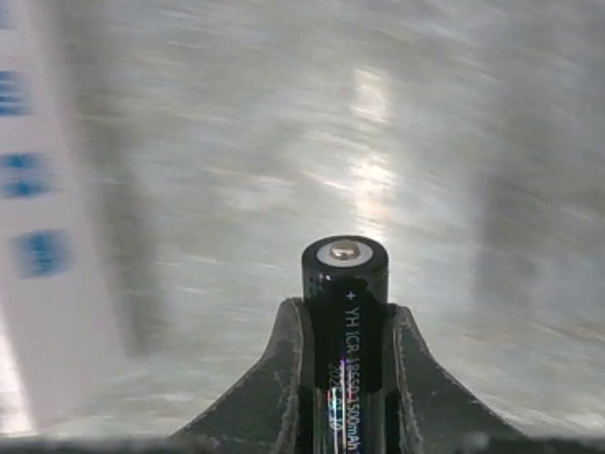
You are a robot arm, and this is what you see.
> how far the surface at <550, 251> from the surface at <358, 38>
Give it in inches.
Roughly 3.5 inches.
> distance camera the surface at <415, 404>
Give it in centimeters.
Roughly 8.7 centimeters.
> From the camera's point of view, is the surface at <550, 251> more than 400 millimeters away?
No.
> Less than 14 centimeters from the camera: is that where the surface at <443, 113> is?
No.
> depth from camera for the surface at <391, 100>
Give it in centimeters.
Roughly 20.2 centimeters.
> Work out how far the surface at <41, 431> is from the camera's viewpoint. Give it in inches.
Roughly 9.3 inches.
